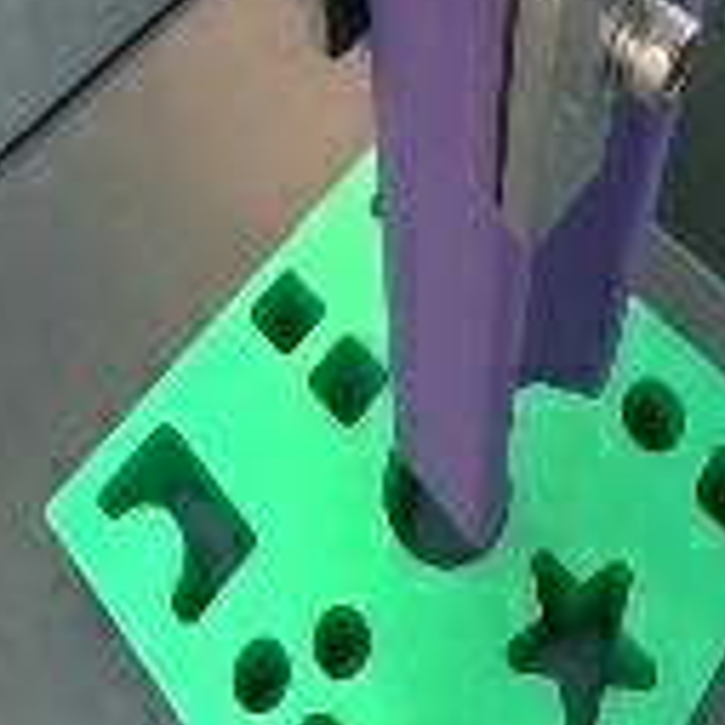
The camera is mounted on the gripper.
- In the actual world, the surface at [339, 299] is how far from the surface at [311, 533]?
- Roughly 8.4 cm
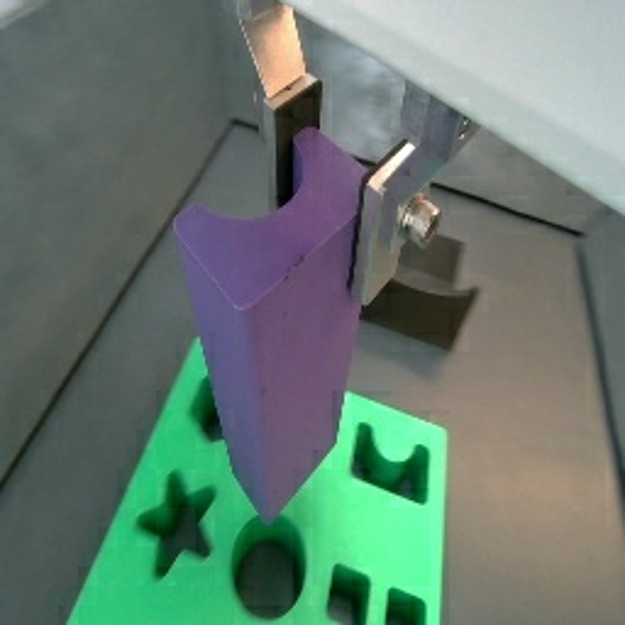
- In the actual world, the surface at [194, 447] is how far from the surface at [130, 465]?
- Roughly 8.2 cm
